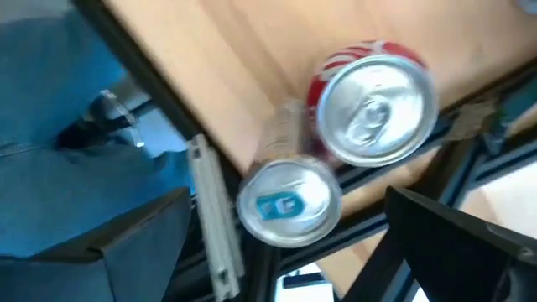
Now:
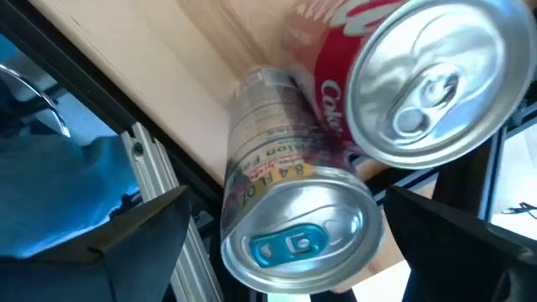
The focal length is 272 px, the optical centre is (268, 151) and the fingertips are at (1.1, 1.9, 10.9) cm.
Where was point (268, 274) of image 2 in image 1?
[267, 227]
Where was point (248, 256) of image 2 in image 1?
[255, 209]
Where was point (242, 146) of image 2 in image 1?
[262, 147]
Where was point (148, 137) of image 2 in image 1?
[206, 145]
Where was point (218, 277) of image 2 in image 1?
[241, 245]
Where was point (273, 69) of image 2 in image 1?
[299, 101]
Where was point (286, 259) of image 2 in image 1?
[278, 215]
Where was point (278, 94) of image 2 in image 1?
[295, 116]
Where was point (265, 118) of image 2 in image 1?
[280, 129]
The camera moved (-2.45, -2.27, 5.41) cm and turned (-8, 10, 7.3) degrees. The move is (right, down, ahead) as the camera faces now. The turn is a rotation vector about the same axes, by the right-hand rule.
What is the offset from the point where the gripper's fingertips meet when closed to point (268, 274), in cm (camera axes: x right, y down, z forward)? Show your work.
Match in image 1: (267, 227)
Lens distortion: small
With the camera's turn undone = (267, 227) rotated by (8, -10, -7.3) degrees = (227, 191)
Disparity in y = 191 − 274 = -83 px
Pixels from centre = 191 − 151 = 40 px
Depth = (focal length × move down − pixels from centre × move ahead) ÷ disparity = (272 × (-2.27) − 40 × 5.41) ÷ (-83) = (-617.44 − 216.4) ÷ (-83) = -833.84 ÷ (-83) = 10.0 cm
Right of the camera = (x − centre x) × depth ÷ focal length = (268 − 268) × 10.0 ÷ 272 = 0.0 cm
Down from the camera = (y − centre y) × depth ÷ focal length = (274 − 151) × 10.0 ÷ 272 = 4.5 cm
Offset = (right, down, depth) − fingertips = (0.0, 4.5, 10.0) − (1.1, 1.9, 10.9) = (-1.1, 2.6, -0.9) cm
If I closed now, would that point be between the fingertips? no
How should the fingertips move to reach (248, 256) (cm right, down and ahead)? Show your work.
Match in image 1: (255, 209)
Lens distortion: small
With the camera's turn undone = (255, 209) rotated by (8, -10, -7.3) degrees = (213, 175)
Disparity in y = 175 − 256 = -81 px
Pixels from centre = 175 − 151 = 24 px
Depth = (focal length × move down − pixels from centre × move ahead) ÷ disparity = (272 × (-2.27) − 24 × 5.41) ÷ (-81) = (-617.44 − 129.84) ÷ (-81) = -747.28 ÷ (-81) = 9.2 cm
Right of the camera = (x − centre x) × depth ÷ focal length = (248 − 268) × 9.2 ÷ 272 = -0.7 cm
Down from the camera = (y − centre y) × depth ÷ focal length = (256 − 151) × 9.2 ÷ 272 = 3.6 cm
Offset = (right, down, depth) − fingertips = (-0.7, 3.6, 9.2) − (1.1, 1.9, 10.9) = (-1.8, 1.7, -1.7) cm
If I closed now, would that point be between the fingertips? maybe
